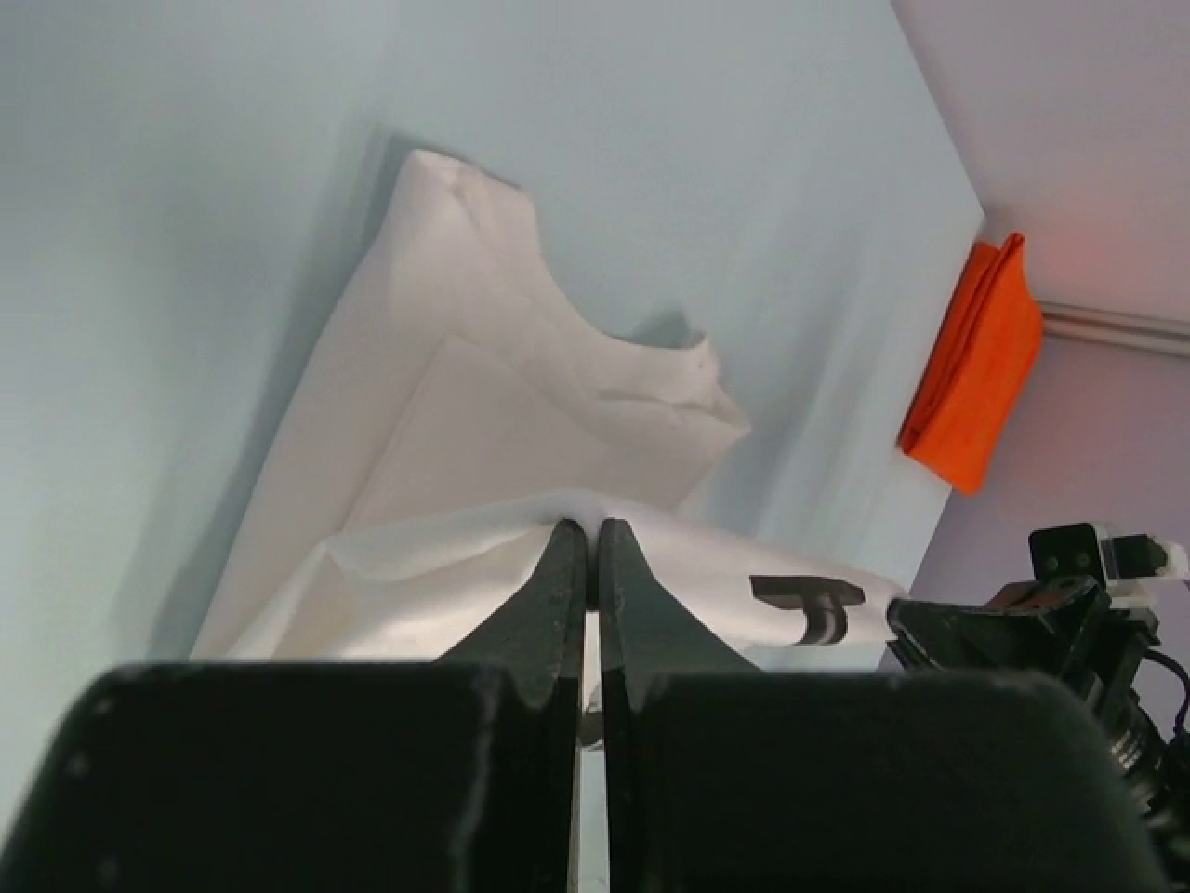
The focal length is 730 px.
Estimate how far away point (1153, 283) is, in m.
0.653
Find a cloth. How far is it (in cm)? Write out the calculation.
Position in the image: (990, 343)
Endpoints: (938, 472), (1024, 250)
Size in the image = √((1024 − 938)² + (472 − 250)²) = 238 px
Actual size ≈ 21.3 cm
Distance from the camera = focal length × actual size ÷ size in the image = 730 × 21.3 ÷ 238 = 65.3 cm
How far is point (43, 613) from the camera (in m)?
0.216
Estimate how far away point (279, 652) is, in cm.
24.1
